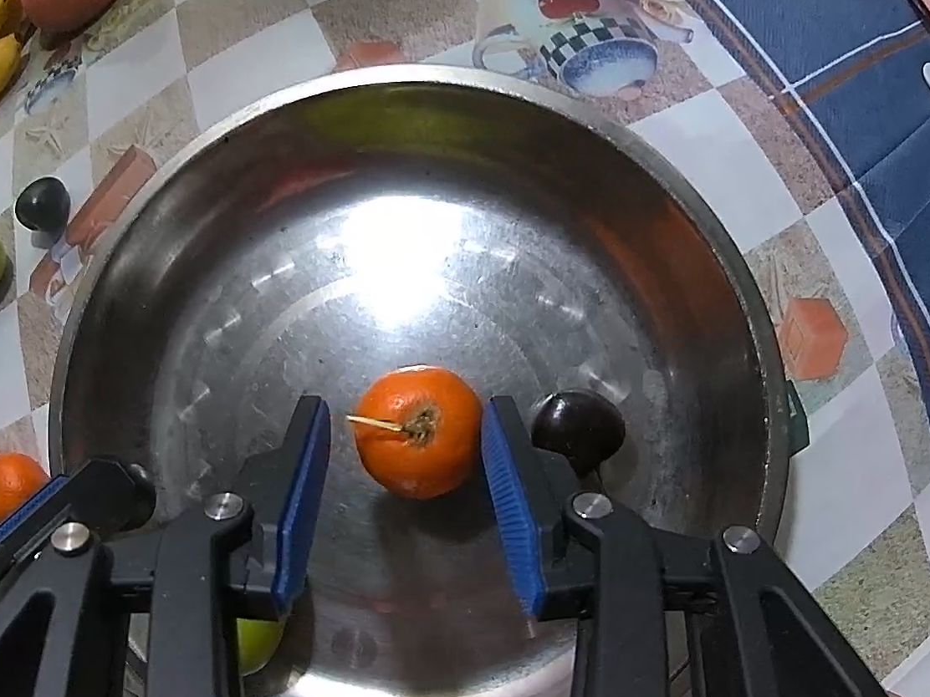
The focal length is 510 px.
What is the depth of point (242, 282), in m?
0.19
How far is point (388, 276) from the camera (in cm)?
17.6
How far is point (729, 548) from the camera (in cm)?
6.3
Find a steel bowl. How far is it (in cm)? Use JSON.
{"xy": [364, 223], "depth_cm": 18.1}
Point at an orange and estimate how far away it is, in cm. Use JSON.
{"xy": [420, 450], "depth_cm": 12.6}
